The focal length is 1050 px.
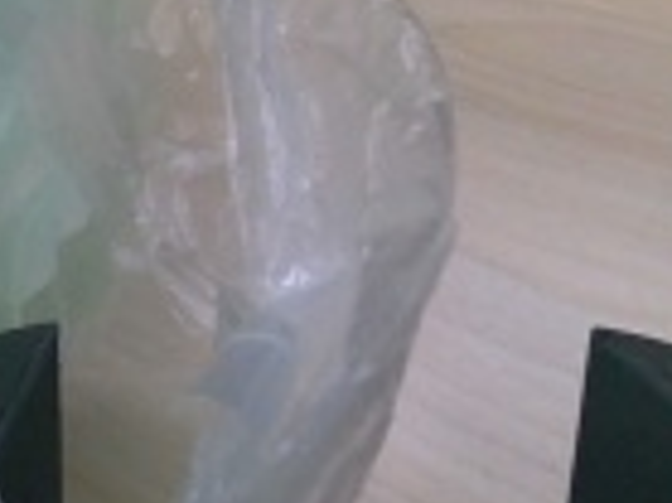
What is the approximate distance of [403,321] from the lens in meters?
0.20

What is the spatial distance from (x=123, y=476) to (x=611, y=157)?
11.6 cm

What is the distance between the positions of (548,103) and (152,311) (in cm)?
9.5

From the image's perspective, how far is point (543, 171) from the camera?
0.22 m

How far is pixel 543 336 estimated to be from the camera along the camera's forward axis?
200 mm

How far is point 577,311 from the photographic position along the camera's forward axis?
0.662 ft

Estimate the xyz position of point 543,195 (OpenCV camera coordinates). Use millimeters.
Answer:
(41, -11, 219)

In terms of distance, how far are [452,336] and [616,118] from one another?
6.0 centimetres

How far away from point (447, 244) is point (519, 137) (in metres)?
0.03

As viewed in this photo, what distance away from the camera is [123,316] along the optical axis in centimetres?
21.1

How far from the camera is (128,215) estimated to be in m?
0.21

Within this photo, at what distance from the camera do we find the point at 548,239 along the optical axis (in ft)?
0.70

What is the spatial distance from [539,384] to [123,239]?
0.281 feet

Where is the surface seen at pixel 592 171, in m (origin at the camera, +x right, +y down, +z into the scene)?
(0.051, -0.016, 0.220)

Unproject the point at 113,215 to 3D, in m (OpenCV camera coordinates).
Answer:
(-0.045, -0.007, 0.209)

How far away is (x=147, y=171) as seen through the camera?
0.689ft

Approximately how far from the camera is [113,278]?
212mm

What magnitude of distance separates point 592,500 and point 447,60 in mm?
163
